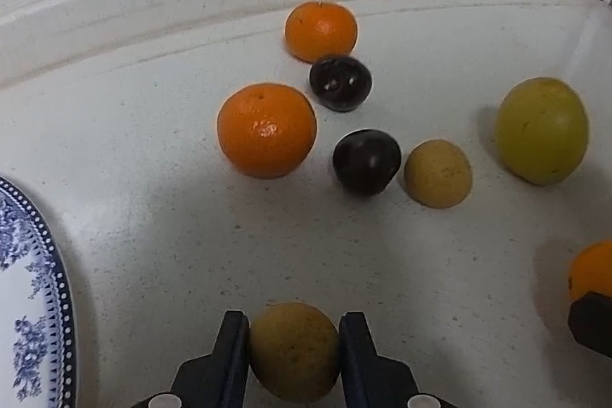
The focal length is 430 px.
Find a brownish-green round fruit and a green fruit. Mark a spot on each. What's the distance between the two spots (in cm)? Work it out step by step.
Brownish-green round fruit: at (292, 351), depth ≈ 10.7 cm
Green fruit: at (542, 119), depth ≈ 16.2 cm
Offset in the image plane ≈ 13.2 cm
Depth offset = 16.2 - 10.7 = 5.5 cm
Total distance = √(offset in the image plane² + depth offset²) = √(13.2² + 5.5²) = 14.3 cm
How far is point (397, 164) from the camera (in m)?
0.170
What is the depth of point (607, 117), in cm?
23.7
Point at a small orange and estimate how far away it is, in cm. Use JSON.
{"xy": [319, 27], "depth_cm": 22.2}
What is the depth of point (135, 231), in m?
0.163
